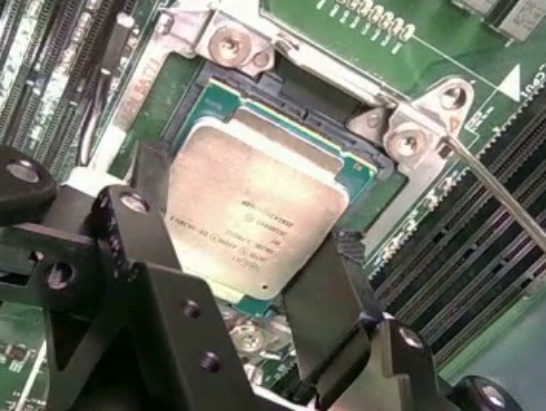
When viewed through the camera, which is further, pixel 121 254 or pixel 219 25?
pixel 219 25

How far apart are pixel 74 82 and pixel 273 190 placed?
2.01 inches

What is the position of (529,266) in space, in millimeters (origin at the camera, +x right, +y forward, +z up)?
(68, 172, -17)

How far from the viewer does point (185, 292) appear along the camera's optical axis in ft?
0.289

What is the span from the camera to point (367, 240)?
0.163 metres

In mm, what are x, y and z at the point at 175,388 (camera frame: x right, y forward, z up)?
(-12, 70, -22)

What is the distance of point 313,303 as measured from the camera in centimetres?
14.5

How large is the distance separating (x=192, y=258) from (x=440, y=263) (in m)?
0.067

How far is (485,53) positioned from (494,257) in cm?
5.6

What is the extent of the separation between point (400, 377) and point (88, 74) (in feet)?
0.293

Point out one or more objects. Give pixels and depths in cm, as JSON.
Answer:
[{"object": "socket", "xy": [184, 110], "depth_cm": 13.9}]

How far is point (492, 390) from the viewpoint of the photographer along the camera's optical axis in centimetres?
12.0

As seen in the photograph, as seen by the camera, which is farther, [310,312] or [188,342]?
[310,312]

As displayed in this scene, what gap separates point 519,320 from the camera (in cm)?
18.3

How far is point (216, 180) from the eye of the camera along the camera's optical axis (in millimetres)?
141

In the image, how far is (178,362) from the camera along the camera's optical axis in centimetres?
7.4

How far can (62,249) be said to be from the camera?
0.331 ft

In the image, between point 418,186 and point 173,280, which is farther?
point 418,186
